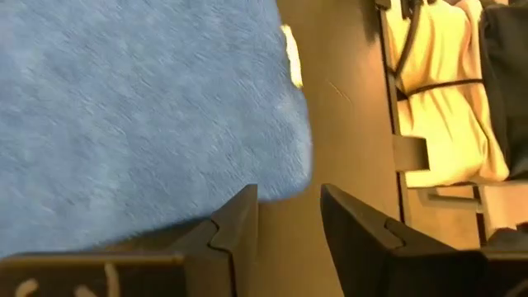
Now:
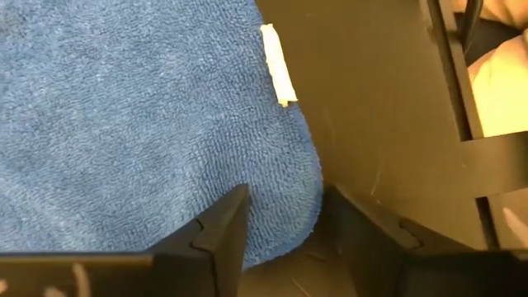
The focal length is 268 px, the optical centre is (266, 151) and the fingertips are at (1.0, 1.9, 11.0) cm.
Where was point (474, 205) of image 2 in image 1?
[394, 175]
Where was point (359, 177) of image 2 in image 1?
[332, 146]
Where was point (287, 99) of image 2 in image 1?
[294, 82]
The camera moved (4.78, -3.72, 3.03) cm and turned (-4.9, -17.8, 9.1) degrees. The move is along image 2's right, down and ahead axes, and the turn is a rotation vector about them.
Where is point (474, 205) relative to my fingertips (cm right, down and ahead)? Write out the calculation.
Match in image 1: (394, 175)
Lens distortion: small
Without the rotation = (394, 175) rotated by (4.9, 17.8, -9.1) degrees = (519, 122)
Disparity in y = 122 - 205 = -83 px
Pixels from centre = 122 - 151 = -29 px
Depth = (focal length * move down - pixels from centre * move ahead) / disparity = (268 * (-3.72) - (-29) * 3.03) / (-83) = (-996.96 - (-87.87)) / (-83) = -909.09 / (-83) = 11.0 cm
Right of the camera: about 8.7 cm
Down from the camera: about 2.2 cm
Offset = (right, down, depth) - fingertips = (8.7, 2.2, 11.0) - (1.0, 1.9, 11.0) = (7.7, 0.3, 0.0) cm
Between the fingers? no
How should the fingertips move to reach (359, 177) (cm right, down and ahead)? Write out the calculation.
Match in image 1: (332, 146)
Lens distortion: small
Without the rotation = (332, 146) rotated by (4.9, 17.8, -9.1) degrees = (428, 101)
Disparity in y = 101 - 177 = -76 px
Pixels from centre = 101 - 151 = -50 px
Depth = (focal length * move down - pixels from centre * move ahead) / disparity = (268 * (-3.72) - (-50) * 3.03) / (-76) = (-996.96 - (-151.5)) / (-76) = -845.46 / (-76) = 11.1 cm
Right of the camera = (x - centre x) * depth / focal length = (359 - 266) * 11.1 / 268 = 3.9 cm
Down from the camera = (y - centre y) * depth / focal length = (177 - 151) * 11.1 / 268 = 1.1 cm
Offset = (right, down, depth) - fingertips = (3.9, 1.1, 11.1) - (1.0, 1.9, 11.0) = (2.9, -0.8, 0.1) cm
Between the fingers? maybe
